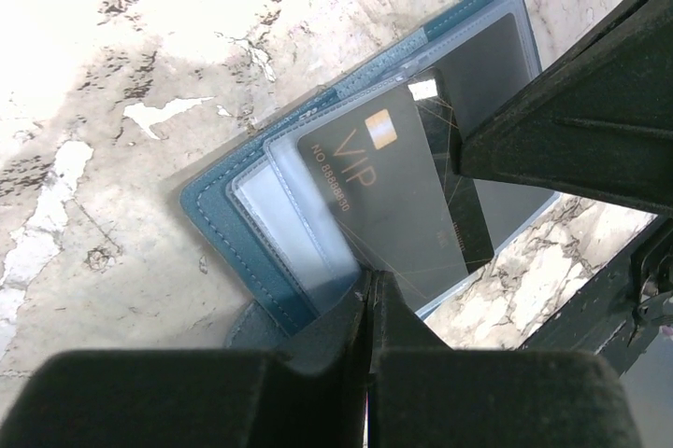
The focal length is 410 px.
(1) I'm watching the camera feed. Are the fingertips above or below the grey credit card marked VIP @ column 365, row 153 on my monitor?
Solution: Below
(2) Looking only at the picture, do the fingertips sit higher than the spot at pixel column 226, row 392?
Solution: Yes
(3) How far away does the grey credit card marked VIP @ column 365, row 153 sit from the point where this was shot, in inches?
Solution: Roughly 5.2 inches
